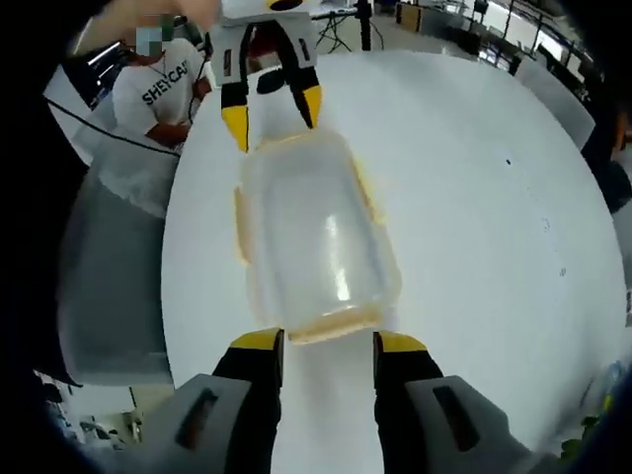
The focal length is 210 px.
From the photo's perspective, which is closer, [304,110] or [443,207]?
[304,110]

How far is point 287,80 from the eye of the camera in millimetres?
160

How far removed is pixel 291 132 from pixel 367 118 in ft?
0.396

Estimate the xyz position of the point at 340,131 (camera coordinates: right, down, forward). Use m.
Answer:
(0.024, -0.159, 0.278)

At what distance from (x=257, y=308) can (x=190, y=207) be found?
7.59 inches

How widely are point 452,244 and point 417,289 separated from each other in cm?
6.8

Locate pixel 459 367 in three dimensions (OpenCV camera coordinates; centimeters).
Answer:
(14.2, 13.4, 15.4)

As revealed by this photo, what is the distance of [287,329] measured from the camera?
0.192m

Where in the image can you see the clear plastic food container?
[314, 240]

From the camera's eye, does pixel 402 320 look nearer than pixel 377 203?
Yes

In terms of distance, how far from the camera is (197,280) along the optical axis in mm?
228

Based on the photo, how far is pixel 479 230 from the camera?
0.201 meters

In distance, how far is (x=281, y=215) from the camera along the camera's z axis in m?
0.240

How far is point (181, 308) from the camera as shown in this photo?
218 millimetres

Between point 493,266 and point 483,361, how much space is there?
0.111 metres

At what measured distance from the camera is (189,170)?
0.305 meters

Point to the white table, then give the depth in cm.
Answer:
(474, 197), 21.6 cm

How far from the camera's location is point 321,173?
25.4 centimetres

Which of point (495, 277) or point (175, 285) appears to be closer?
point (495, 277)
